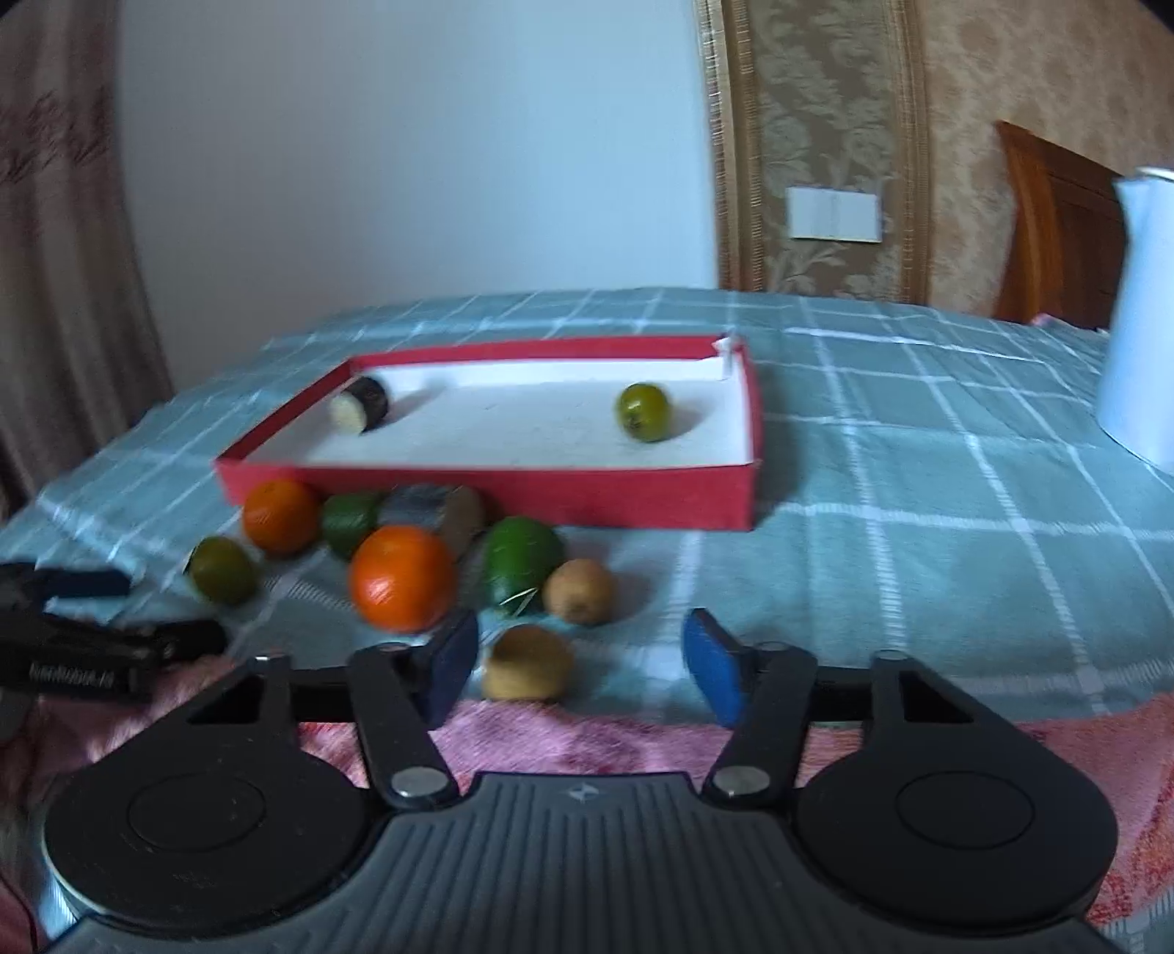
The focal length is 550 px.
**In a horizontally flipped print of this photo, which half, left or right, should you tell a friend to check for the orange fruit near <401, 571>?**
right

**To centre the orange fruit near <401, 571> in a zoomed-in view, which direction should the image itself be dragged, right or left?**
right

